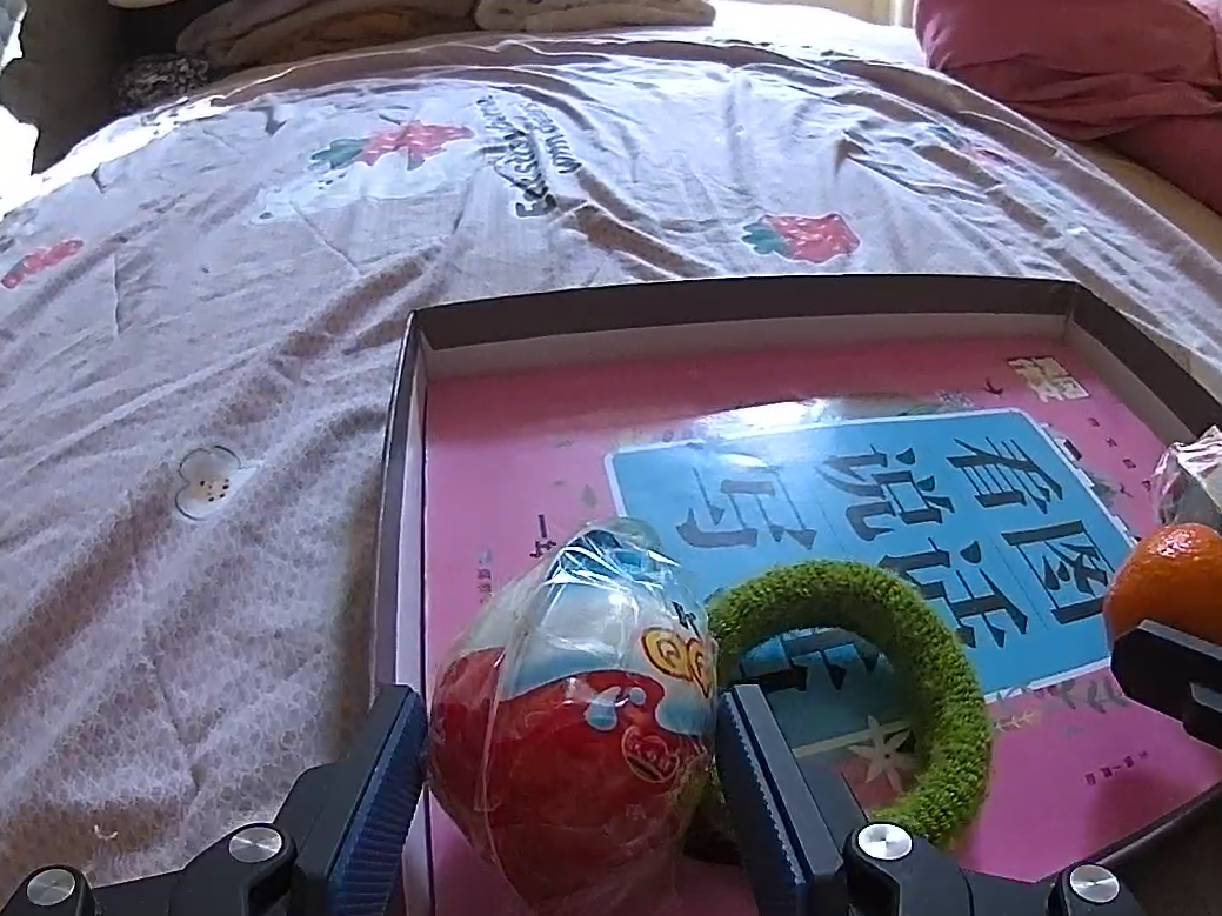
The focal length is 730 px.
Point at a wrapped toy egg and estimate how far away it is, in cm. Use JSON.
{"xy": [579, 722], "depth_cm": 10.2}
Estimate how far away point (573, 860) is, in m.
0.098
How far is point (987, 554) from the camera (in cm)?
19.3
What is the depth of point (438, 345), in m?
0.256
